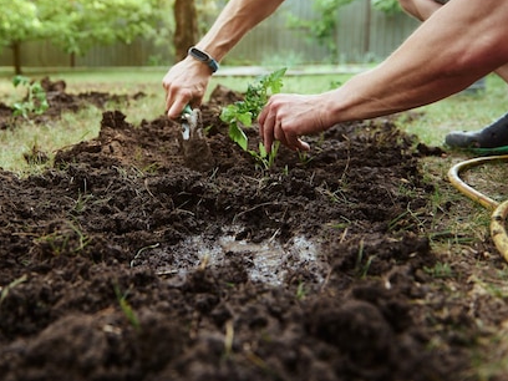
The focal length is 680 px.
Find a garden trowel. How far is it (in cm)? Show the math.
Position in the image: (194, 141)
Endpoints: (187, 106), (202, 171)
Size in pixels = √((202 − 187)² + (171 − 106)²) = 67 px
Physical size ≈ 17.0 cm
Depth = focal length × physical size / size in pixels = 680 × 17.0 / 67 = 172.5 cm
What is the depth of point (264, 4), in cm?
182.3
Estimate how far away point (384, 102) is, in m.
1.447
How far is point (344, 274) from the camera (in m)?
1.332
